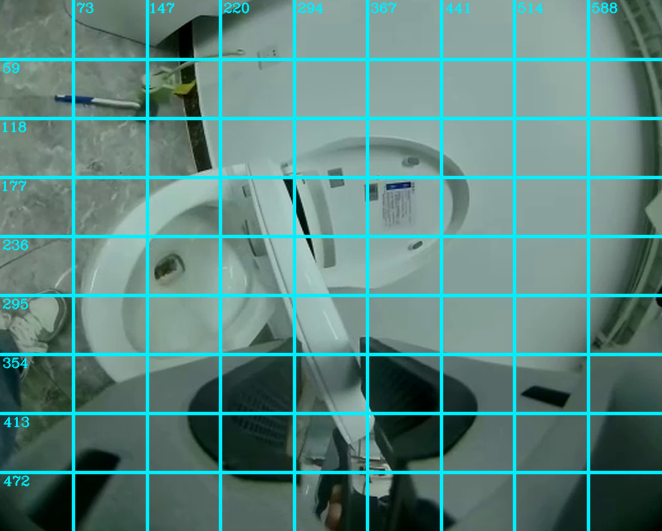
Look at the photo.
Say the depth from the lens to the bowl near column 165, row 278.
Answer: Approx. 43.7cm.
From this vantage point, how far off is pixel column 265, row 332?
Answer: Approx. 100.3cm.
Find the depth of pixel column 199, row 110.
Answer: Approx. 55.2cm.
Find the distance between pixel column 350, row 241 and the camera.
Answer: Approx. 59.0cm.
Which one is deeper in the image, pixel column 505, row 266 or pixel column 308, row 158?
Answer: Pixel column 505, row 266.
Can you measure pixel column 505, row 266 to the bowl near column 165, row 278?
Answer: Approx. 119.1cm.
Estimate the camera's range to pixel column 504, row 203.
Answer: Approx. 53.0cm.
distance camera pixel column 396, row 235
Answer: Approx. 58.8cm.
